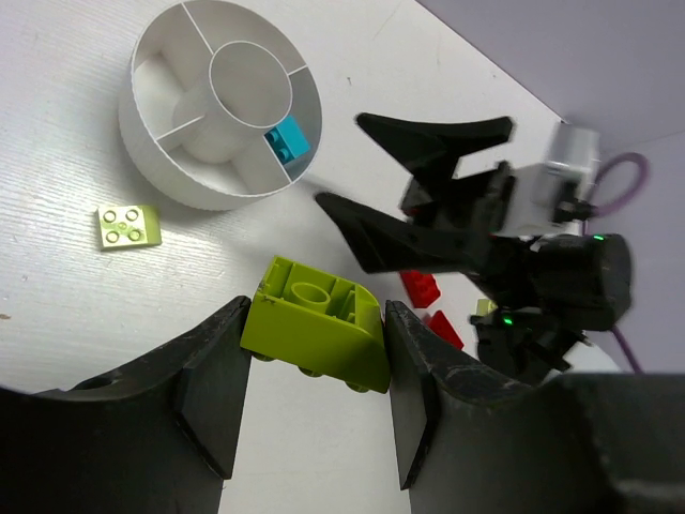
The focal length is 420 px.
Input: What's the actual width across the lime-green lego @ [313, 320]?
Output: 3.9 centimeters
